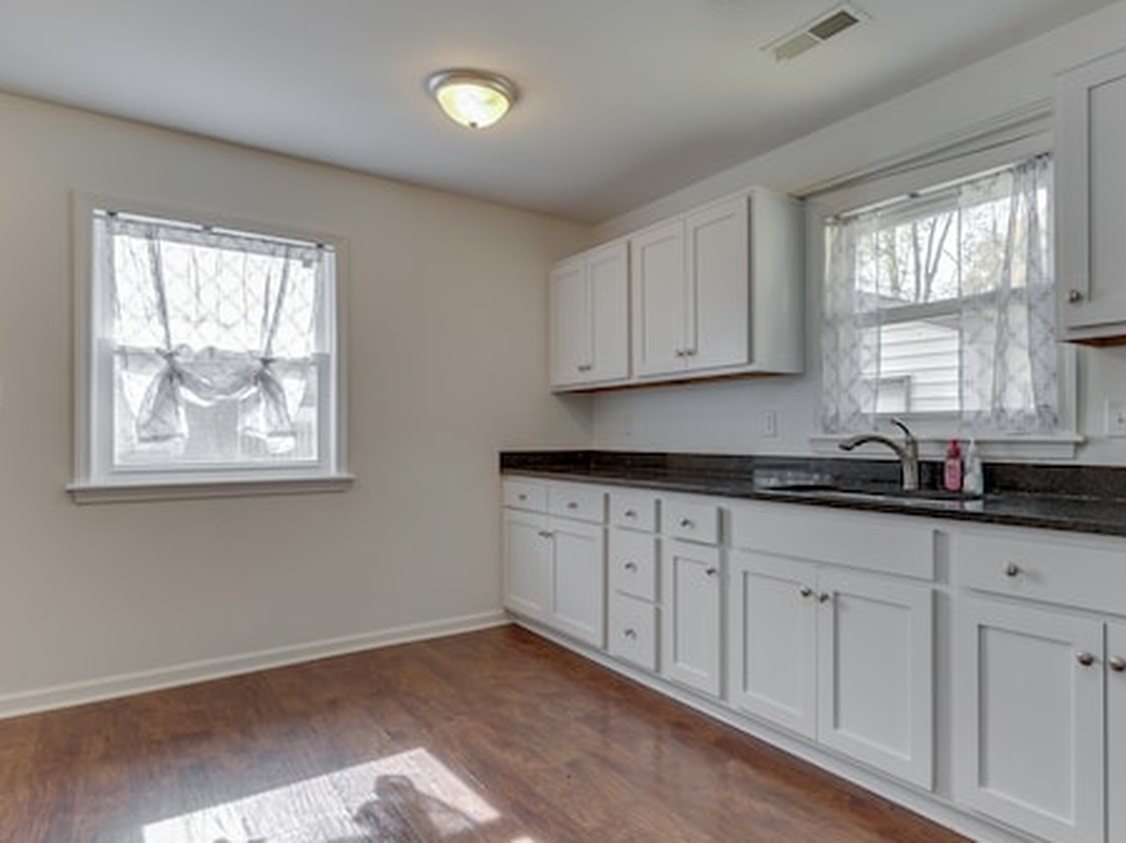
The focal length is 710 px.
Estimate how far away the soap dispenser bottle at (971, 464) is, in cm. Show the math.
Opposite edges: (973, 439), (972, 496)
Real span ≈ 19.4 cm
Apparent span = √((973 - 972)² + (496 - 439)²) = 57 px
Distance from the camera = focal length × real span / apparent span = 710 × 19.4 / 57 = 241.6 cm
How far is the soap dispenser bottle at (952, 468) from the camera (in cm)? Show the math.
Opposite edges: (954, 438), (952, 492)
Real span ≈ 18.8 cm
Apparent span = √((954 - 952)² + (492 - 438)²) = 54 px
Distance from the camera = focal length × real span / apparent span = 710 × 18.8 / 54 = 247.2 cm
